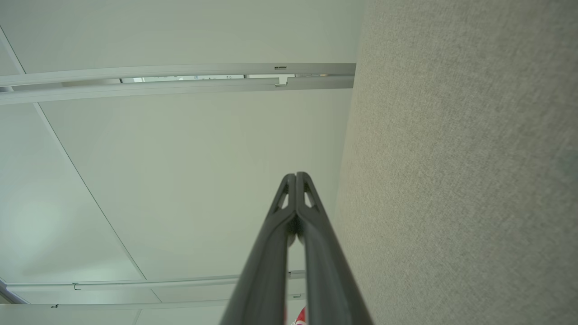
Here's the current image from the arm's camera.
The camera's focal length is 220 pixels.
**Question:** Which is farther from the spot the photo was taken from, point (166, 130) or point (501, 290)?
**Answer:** Point (166, 130).

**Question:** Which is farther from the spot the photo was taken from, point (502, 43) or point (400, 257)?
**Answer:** Point (400, 257).

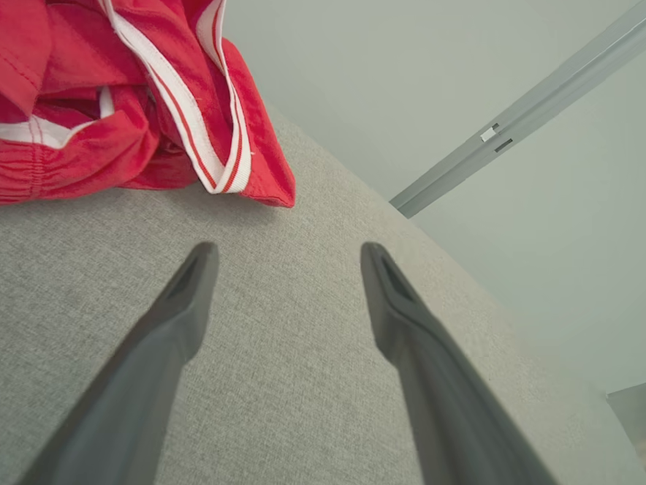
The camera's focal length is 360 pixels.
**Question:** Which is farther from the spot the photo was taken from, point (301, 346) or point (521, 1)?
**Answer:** Point (521, 1).

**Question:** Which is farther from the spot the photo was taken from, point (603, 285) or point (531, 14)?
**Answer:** Point (603, 285).

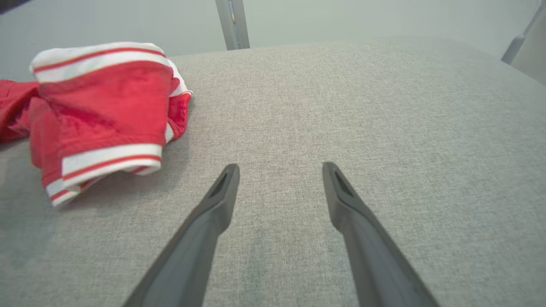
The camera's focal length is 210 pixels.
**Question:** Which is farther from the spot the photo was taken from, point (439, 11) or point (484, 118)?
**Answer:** Point (439, 11).

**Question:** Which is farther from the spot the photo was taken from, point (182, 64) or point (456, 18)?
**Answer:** Point (456, 18).

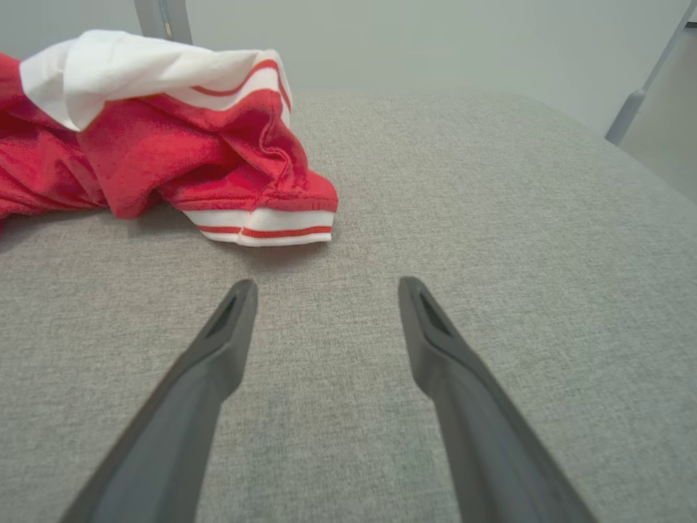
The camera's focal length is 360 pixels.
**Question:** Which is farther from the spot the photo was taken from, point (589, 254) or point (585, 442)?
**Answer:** Point (589, 254).

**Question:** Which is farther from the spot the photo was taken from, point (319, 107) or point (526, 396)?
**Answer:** Point (319, 107).

